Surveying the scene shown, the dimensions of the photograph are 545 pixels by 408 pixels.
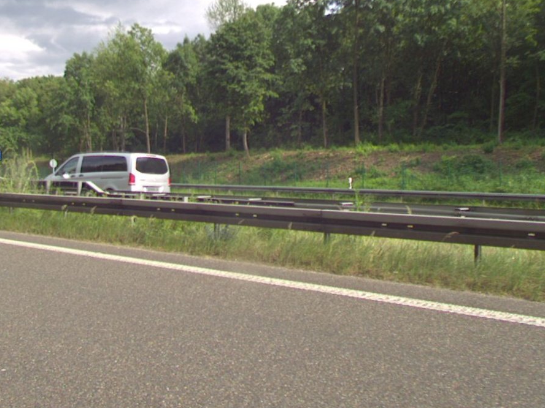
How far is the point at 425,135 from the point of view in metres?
53.2

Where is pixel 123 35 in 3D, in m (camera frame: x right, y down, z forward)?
(-17.55, -19.23, 69.17)

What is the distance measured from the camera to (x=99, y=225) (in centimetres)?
1090

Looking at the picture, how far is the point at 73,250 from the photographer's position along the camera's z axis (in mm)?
10566

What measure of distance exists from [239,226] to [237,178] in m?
8.29

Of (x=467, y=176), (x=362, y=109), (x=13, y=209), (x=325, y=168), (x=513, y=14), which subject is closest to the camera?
(x=13, y=209)

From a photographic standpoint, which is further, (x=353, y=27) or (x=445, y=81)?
(x=445, y=81)

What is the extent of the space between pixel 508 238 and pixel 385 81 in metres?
44.4

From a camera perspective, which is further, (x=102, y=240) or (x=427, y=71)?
(x=427, y=71)

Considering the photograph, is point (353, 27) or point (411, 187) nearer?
point (411, 187)

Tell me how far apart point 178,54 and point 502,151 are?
1645 inches

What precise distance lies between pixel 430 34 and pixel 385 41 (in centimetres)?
645

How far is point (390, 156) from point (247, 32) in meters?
15.3

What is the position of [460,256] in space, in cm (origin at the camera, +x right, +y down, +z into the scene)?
(218, 58, 768)

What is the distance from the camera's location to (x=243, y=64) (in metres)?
46.8

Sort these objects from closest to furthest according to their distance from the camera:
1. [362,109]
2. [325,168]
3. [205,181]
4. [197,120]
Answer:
[205,181] < [325,168] < [362,109] < [197,120]

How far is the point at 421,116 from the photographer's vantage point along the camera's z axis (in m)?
56.7

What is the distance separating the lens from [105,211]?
427 inches

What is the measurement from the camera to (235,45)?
46261mm

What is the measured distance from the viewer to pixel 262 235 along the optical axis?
950 centimetres

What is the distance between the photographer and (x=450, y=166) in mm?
35964

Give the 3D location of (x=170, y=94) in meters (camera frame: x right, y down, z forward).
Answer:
(-11.60, -12.20, 68.53)

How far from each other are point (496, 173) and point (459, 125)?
18.7 m
